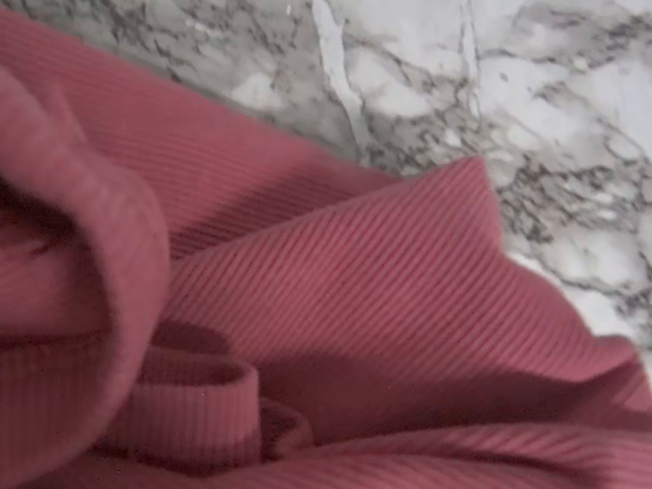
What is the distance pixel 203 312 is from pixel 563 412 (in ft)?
0.236

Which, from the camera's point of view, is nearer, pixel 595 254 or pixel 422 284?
pixel 422 284

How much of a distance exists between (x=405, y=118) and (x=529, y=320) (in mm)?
78

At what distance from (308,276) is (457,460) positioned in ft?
0.132

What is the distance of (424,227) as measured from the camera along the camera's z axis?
107mm

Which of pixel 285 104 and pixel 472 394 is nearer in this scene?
pixel 472 394

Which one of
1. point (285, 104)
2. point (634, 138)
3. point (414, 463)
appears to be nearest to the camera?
point (414, 463)

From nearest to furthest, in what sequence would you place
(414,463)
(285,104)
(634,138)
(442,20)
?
(414,463) → (285,104) → (442,20) → (634,138)

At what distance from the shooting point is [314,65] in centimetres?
15.6

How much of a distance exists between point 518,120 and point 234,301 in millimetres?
126

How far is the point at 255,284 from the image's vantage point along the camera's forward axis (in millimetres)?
98

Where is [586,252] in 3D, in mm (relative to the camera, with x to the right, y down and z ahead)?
(79, 4, 191)

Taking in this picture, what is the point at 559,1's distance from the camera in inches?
8.12

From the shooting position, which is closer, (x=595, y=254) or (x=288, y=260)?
(x=288, y=260)

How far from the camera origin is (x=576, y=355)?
0.362 feet

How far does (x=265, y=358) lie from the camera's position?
100mm

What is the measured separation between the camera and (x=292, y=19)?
15.5 cm

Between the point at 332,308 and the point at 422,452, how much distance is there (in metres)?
0.029

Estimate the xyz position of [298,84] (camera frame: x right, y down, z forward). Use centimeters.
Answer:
(-0.9, -4.1, 15.2)

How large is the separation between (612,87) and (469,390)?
0.143 meters

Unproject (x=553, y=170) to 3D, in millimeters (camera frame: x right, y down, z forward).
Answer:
(69, -20, 191)

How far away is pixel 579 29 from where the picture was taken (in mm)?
208

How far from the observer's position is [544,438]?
99mm
